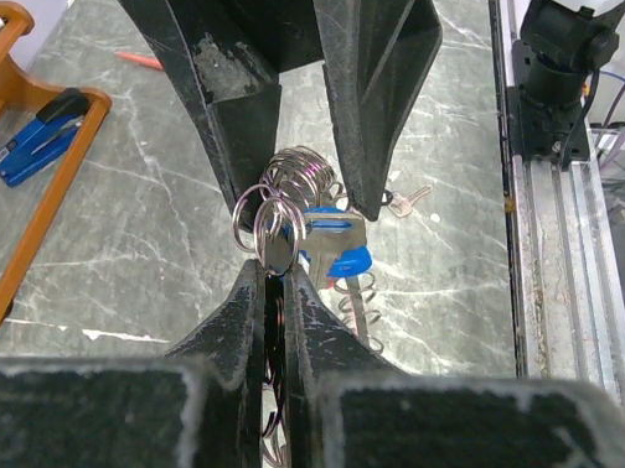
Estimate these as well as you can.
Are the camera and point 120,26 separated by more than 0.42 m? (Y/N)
Y
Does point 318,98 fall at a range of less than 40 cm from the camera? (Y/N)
N
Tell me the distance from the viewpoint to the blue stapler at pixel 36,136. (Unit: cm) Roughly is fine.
60 cm
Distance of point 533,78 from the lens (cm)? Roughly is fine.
57 cm
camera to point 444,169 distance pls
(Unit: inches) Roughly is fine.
22 in
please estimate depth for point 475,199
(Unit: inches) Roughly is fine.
21 in
